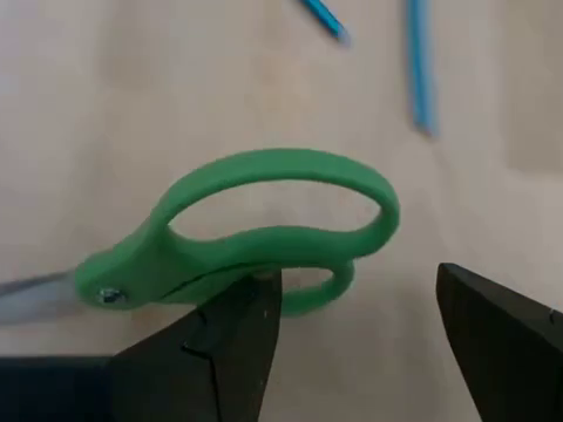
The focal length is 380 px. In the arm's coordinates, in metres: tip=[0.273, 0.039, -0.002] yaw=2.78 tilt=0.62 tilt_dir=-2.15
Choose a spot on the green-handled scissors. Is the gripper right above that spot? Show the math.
Green-handled scissors: at (163, 269)
Spot straight below the gripper: (356, 276)
Gap right in the picture ≈ -0.049 m
Gap up in the picture ≈ 0.000 m
Picture right, in the arm's axes = (cos(yaw), sin(yaw)) = (cos(2.78), sin(2.78)) = (-0.935, 0.354)
Picture up, in the arm's axes = (-sin(yaw), cos(yaw)) = (-0.354, -0.935)
Move = gap right × picture right + gap up × picture up = -0.049 × (-0.935, 0.354) + 0.000 × (-0.354, -0.935) = (0.046, -0.017) m
Goal = tip + move = (0.273, 0.039) + (0.046, -0.017) = (0.319, 0.022) m
Length of the move = √(0.046² + (-0.017)²) = 0.049 m
Lined up (within 0.02 m)? 0.049 ≥ 0.02, so no
